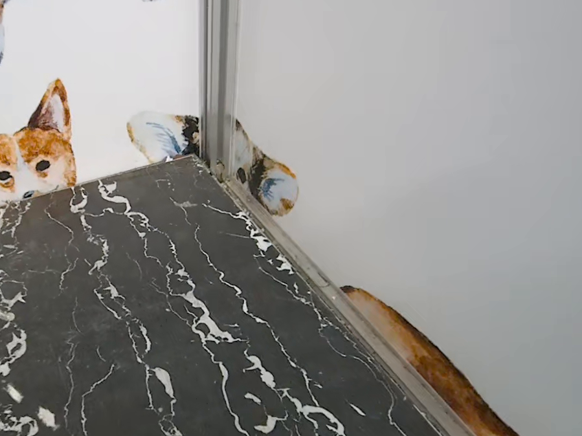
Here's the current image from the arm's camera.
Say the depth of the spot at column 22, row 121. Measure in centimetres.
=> Approximately 44.0 cm
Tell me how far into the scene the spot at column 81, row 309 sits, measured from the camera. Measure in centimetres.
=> Approximately 33.6 cm
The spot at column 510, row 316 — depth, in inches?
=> Approximately 12.9 in
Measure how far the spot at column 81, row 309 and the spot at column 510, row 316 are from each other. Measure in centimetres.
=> Approximately 31.0 cm
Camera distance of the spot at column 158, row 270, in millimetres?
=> Approximately 385 mm
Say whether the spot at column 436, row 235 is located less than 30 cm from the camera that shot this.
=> No
